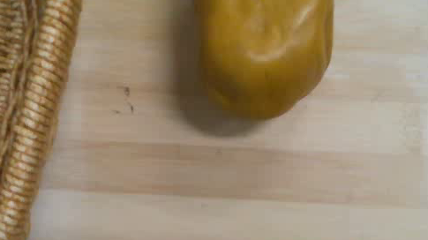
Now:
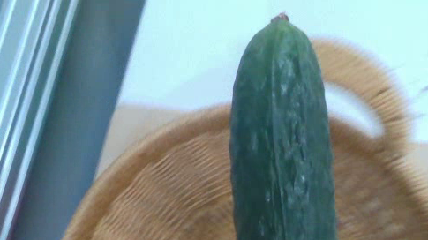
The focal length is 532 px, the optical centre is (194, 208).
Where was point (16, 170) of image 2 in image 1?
out of view
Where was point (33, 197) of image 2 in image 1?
out of view
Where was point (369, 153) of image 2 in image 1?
out of view
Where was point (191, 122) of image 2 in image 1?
out of view
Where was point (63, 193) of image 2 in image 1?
out of view
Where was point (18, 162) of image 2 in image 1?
out of view
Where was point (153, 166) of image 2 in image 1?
out of view
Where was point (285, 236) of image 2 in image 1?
out of view
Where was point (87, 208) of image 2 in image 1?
out of view
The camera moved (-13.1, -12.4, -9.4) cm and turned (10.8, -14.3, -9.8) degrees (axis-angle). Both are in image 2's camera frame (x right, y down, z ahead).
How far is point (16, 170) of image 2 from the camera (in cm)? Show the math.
Same point in image 1: out of view, so can't triangulate
Depth ~ 58.6 cm
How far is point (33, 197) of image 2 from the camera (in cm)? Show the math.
Same point in image 1: out of view, so can't triangulate
Depth ~ 60.1 cm
